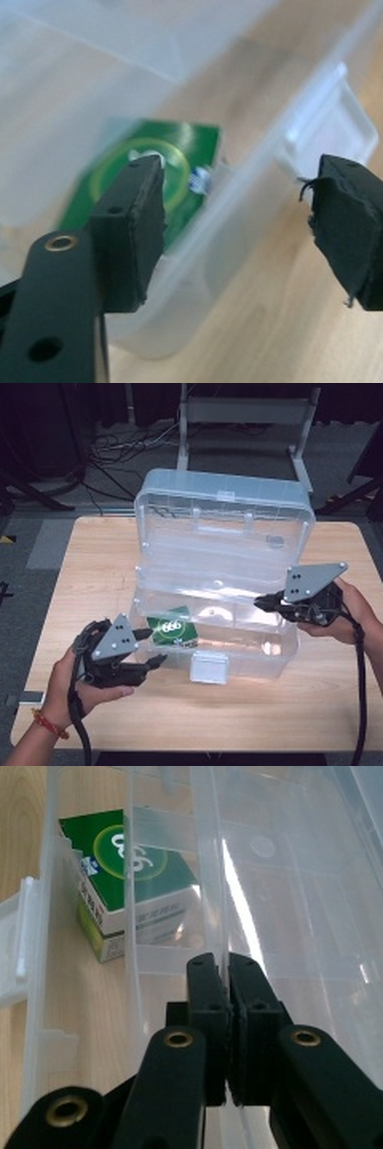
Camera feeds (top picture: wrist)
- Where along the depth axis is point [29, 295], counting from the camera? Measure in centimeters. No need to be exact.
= 6
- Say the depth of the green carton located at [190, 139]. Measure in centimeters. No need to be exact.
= 21
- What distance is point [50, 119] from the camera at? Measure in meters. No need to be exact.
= 0.36
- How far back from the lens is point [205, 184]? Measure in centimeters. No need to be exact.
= 20
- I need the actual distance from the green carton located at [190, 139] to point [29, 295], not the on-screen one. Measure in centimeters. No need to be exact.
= 16
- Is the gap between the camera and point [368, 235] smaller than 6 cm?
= no
